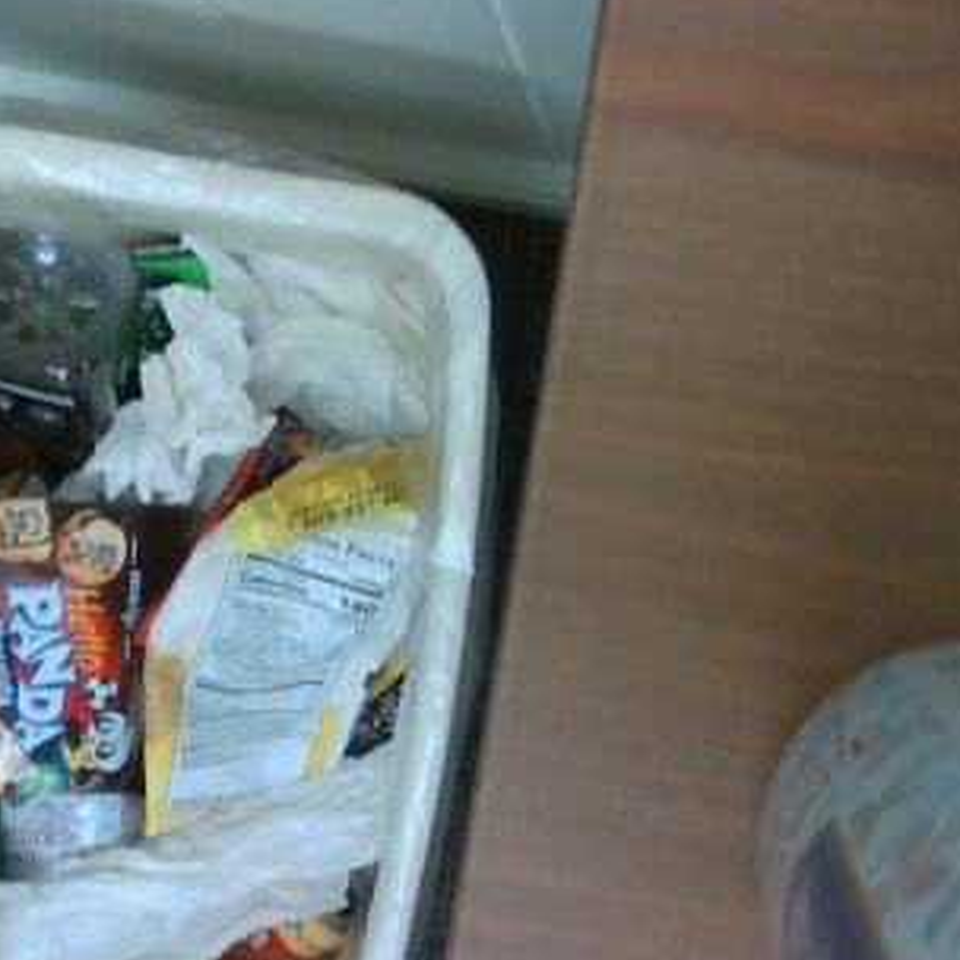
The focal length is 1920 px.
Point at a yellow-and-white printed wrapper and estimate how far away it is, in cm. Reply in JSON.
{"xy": [283, 663], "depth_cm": 66.7}
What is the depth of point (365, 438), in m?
0.685
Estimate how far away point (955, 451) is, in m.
0.259
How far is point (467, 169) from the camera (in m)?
0.909
